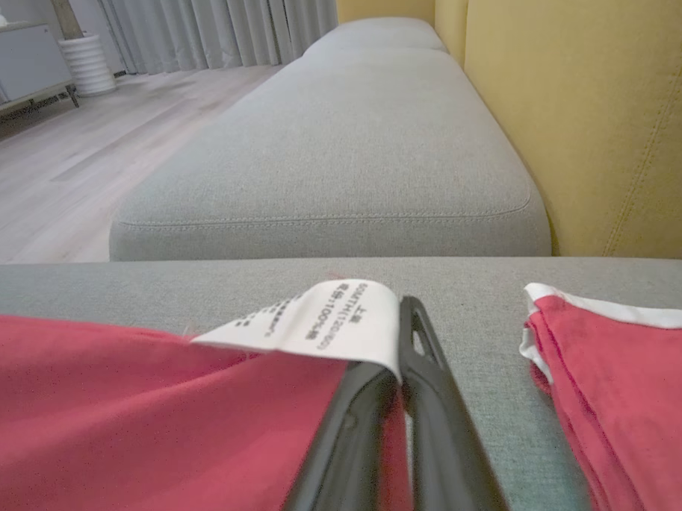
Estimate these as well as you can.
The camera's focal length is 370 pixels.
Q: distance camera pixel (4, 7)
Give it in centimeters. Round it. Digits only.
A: 247
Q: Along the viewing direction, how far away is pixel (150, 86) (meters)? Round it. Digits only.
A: 2.99
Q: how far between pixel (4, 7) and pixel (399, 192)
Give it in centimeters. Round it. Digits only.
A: 326
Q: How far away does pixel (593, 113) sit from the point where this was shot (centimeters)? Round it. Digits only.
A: 35
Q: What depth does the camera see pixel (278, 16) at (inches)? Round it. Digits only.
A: 123
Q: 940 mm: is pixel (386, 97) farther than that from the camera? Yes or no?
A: no
